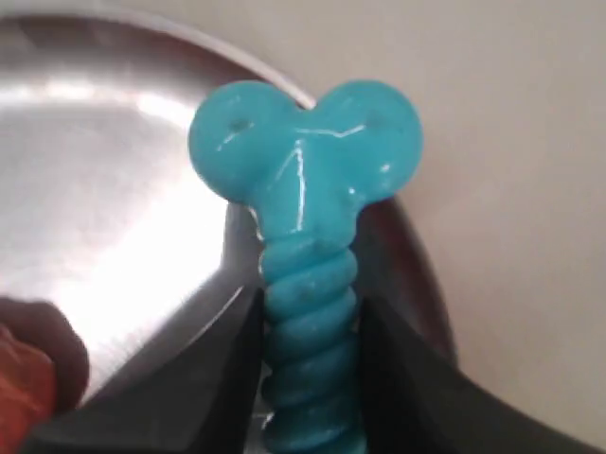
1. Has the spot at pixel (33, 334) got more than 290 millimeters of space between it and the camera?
no
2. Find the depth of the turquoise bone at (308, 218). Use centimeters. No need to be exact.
10 centimeters
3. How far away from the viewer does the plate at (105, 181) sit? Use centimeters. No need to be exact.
16 centimeters
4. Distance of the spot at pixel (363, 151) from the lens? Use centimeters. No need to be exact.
11 centimeters
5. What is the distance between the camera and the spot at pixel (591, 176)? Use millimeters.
192 millimeters
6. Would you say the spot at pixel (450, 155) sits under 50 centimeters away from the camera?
yes
